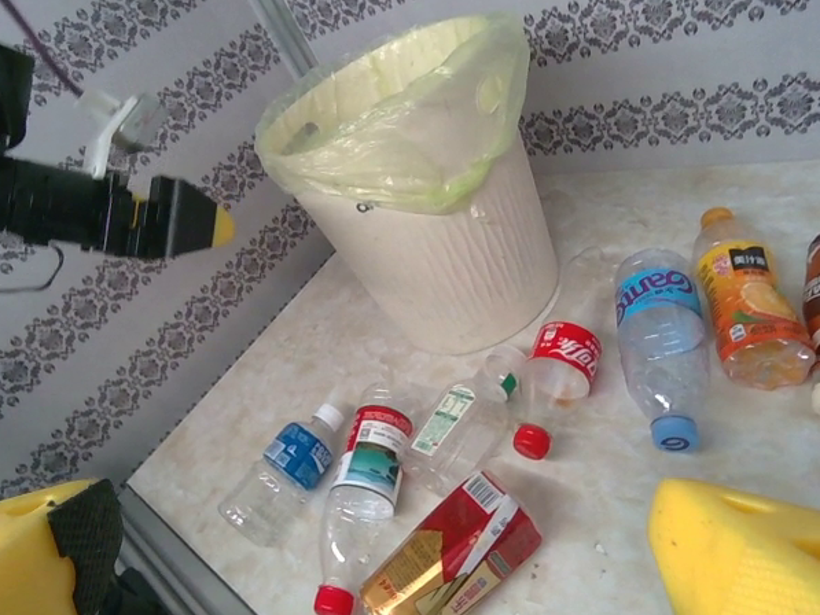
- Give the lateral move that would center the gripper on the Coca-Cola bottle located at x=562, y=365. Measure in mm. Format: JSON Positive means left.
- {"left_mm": -165}
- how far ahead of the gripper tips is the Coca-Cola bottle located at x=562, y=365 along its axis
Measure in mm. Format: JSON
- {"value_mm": 346}
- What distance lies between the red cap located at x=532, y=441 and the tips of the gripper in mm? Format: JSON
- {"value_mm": 397}
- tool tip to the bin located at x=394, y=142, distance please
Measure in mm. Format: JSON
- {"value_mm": 387}
